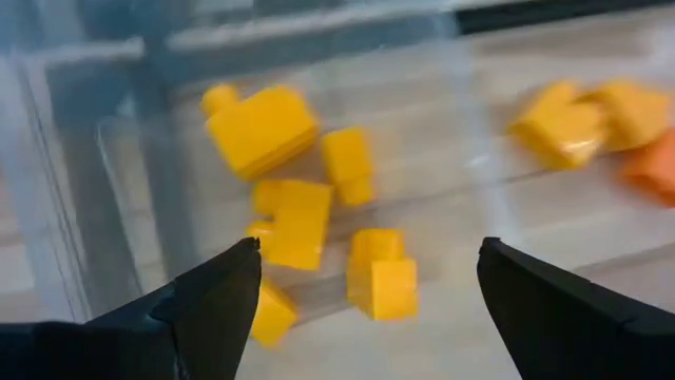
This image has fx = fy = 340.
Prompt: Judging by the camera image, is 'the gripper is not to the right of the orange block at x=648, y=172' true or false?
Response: true

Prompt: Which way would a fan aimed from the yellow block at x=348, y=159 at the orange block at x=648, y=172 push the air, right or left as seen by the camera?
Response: right

